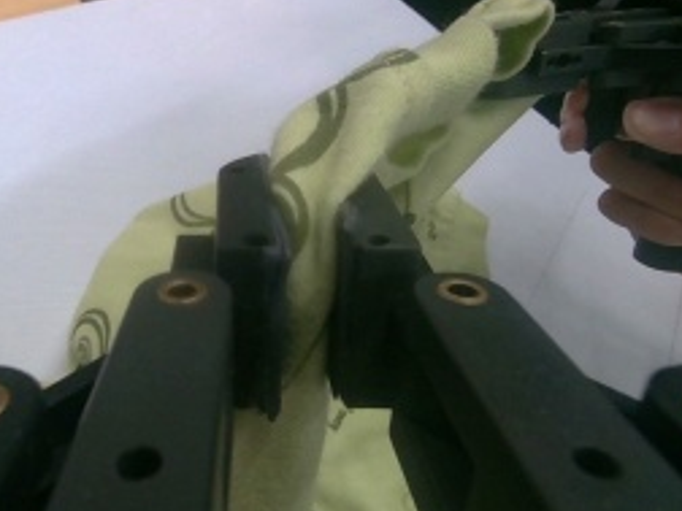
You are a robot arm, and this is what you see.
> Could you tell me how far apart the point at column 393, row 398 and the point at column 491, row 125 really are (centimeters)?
About 13.9cm
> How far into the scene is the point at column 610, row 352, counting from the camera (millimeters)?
About 370mm
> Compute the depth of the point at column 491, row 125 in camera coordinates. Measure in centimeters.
About 20.9cm
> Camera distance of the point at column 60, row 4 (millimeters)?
About 338mm
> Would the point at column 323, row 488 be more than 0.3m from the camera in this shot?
No
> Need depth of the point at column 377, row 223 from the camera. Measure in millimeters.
About 97mm
